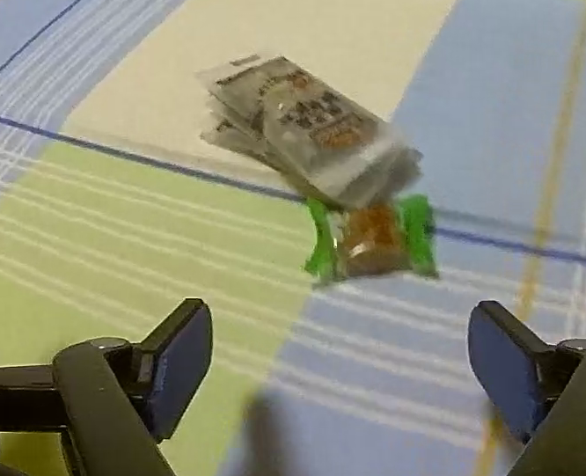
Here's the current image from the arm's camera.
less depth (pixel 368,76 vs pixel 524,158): Pixel 524,158.
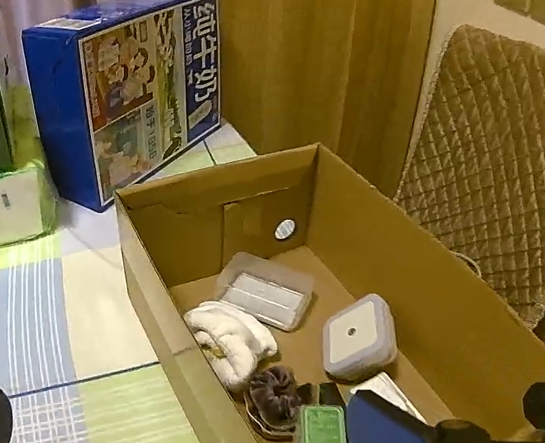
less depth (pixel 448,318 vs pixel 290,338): Pixel 448,318.
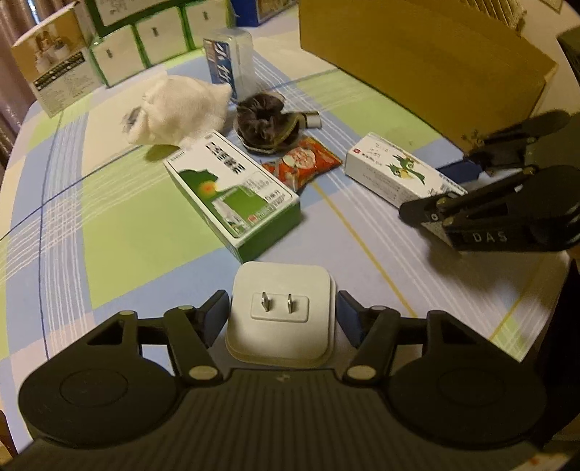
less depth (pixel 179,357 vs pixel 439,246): Pixel 179,357.
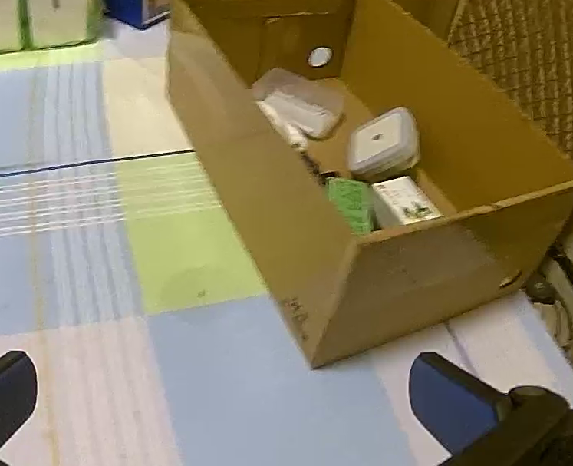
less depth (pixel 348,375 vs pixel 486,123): Pixel 348,375.
